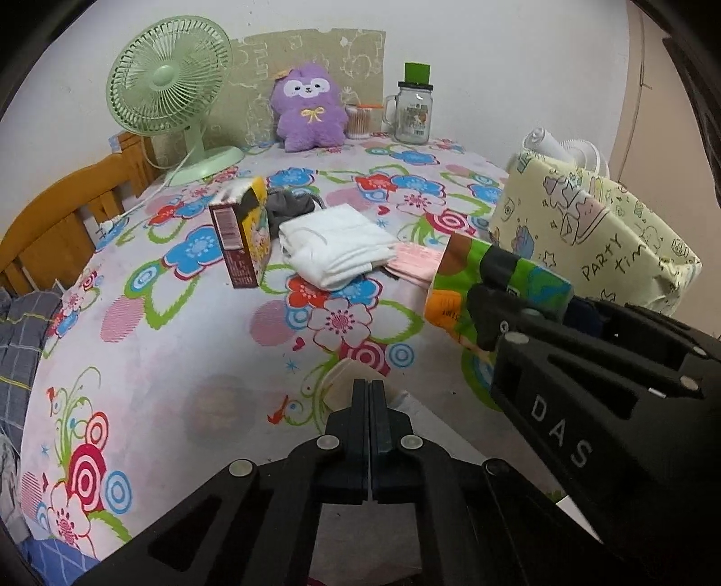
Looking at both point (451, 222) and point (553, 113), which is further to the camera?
point (553, 113)

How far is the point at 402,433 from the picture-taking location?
81 mm

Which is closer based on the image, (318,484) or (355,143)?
(318,484)

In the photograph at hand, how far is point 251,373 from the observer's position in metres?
0.153

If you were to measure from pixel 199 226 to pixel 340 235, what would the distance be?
19.6 cm

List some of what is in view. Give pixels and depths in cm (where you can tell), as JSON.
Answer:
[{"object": "small carton", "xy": [241, 239], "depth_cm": 16.9}, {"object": "floral tablecloth", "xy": [180, 361], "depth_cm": 15.6}, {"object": "wooden chair", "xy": [59, 226]}, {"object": "green lid", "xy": [417, 74]}, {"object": "green fan", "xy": [169, 86]}, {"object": "purple plush toy", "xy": [309, 108], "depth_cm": 40.8}]

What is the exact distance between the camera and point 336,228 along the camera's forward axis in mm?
202

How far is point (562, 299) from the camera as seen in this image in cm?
9.4

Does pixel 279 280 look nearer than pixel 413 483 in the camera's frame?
No

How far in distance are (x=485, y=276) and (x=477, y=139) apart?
77.3cm

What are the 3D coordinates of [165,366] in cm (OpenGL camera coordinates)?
(-13.6, -3.5, -15.2)

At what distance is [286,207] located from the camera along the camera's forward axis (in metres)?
0.228

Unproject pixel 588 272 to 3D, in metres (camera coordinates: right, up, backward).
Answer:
(0.145, 0.027, -0.134)

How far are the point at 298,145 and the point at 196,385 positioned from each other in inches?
18.34

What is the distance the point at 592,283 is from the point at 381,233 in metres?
0.158

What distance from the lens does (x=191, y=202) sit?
1.055 ft

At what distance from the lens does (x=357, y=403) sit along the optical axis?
97 millimetres

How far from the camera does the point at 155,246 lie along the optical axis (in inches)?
9.80
